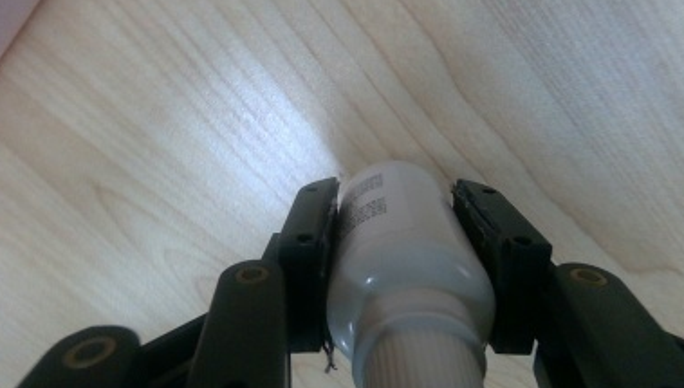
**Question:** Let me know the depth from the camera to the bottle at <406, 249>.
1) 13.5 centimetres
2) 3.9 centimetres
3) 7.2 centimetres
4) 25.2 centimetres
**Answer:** 3) 7.2 centimetres

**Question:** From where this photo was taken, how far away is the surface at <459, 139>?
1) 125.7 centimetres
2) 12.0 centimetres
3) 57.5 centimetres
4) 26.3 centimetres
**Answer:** 2) 12.0 centimetres

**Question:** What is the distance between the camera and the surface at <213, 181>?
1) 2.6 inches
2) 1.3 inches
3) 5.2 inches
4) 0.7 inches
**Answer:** 3) 5.2 inches

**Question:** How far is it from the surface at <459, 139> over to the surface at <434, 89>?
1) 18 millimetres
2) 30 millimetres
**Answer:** 1) 18 millimetres

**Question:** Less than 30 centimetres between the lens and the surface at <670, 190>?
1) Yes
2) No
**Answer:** 1) Yes

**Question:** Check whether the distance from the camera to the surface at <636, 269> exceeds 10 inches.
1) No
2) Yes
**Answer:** 1) No

